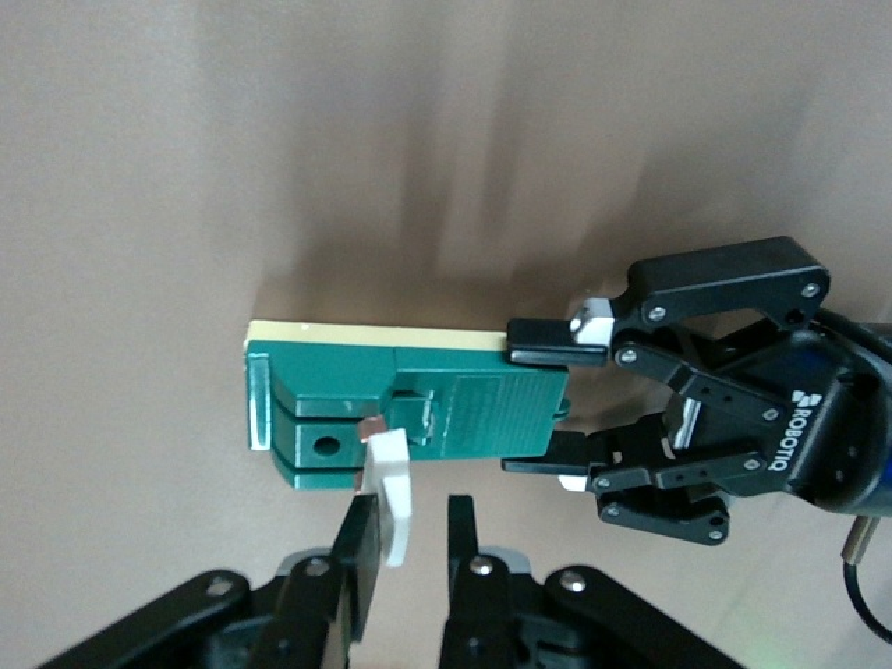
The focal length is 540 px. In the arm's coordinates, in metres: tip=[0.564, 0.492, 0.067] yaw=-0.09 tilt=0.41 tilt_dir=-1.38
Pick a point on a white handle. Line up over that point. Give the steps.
White handle: pixel (392, 494)
Spot straight below the gripper: (404, 439)
Error right in the picture ≈ -0.006 m
Error up in the picture ≈ 0.019 m, ignoring height (the point only appears below the landing spot because of the viewpoint)
Picture right, in the arm's axes = (cos(yaw), sin(yaw)) = (cos(-0.09), sin(-0.09)) = (0.996, -0.090)
Picture up, in the arm's axes = (-sin(yaw), cos(yaw)) = (0.090, 0.996)
Move = error right · picture right + error up · picture up = -0.006 · (0.996, -0.090) + 0.019 · (0.090, 0.996) = (-0.004, 0.019) m
Goal = tip + move = (0.564, 0.492) + (-0.004, 0.019) = (0.560, 0.511) m
Length of the move = √((-0.004)² + 0.019²) = 0.019 m
Lined up to begin with (within 0.02 m)? 0.019 < 0.02, so yes
